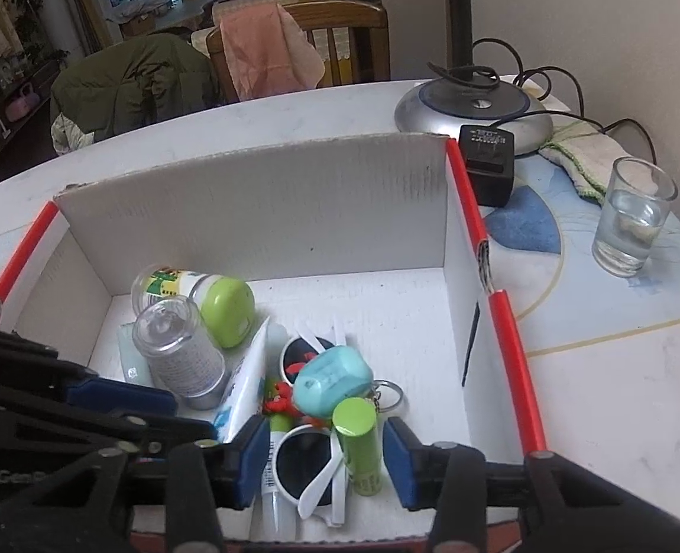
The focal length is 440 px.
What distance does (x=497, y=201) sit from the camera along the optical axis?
36.3cm

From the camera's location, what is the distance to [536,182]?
1.287 feet

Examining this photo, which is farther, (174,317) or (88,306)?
(88,306)

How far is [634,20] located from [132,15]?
340.2cm

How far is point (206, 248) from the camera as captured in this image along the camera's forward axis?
0.32 meters

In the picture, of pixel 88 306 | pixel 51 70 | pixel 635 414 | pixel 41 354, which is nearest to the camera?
pixel 41 354

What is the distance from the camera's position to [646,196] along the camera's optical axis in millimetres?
258

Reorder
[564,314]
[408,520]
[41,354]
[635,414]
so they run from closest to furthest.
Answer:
1. [41,354]
2. [408,520]
3. [635,414]
4. [564,314]

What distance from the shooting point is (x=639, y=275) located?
30.0cm

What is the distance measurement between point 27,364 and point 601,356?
0.33m

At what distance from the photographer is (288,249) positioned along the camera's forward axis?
1.037 feet

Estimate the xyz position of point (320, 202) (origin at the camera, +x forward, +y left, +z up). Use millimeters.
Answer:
(288, 13, 49)

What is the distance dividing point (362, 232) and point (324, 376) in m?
0.13

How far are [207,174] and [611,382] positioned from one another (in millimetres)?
295

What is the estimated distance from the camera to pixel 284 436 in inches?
8.81

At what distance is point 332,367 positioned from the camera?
0.21 meters

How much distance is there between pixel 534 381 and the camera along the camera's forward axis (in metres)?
0.25

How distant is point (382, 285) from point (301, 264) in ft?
0.20

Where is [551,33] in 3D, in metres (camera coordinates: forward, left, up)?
(0.584, -0.345, 0.408)

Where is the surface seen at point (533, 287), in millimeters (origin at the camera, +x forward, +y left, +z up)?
(304, -142, -5)

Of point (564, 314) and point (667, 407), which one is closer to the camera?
point (667, 407)

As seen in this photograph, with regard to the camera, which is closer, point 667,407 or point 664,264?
point 667,407

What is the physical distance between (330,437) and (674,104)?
50.4 centimetres
